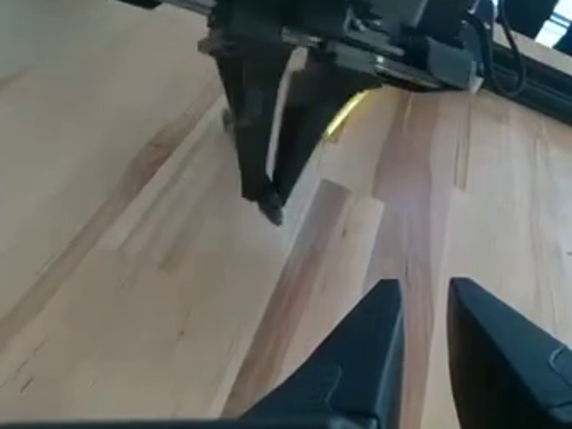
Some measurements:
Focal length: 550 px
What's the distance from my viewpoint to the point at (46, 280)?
10.5 in.
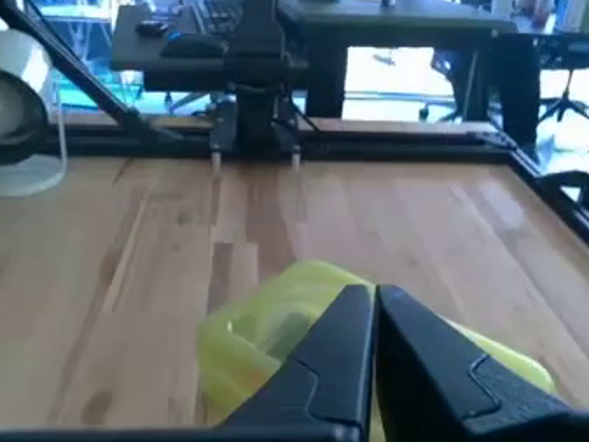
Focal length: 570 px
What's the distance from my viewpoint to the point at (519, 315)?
19.6 in.
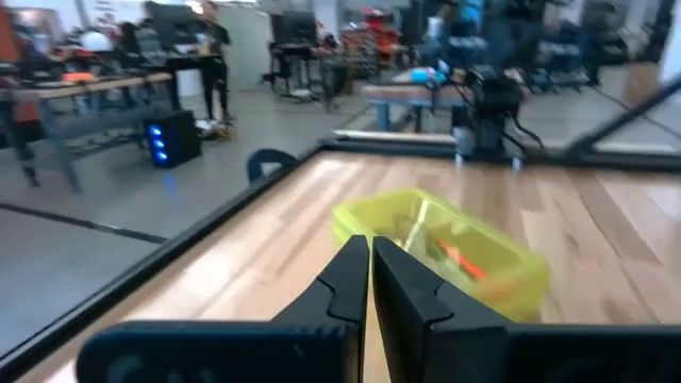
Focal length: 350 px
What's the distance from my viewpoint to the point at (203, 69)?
164.5 in.
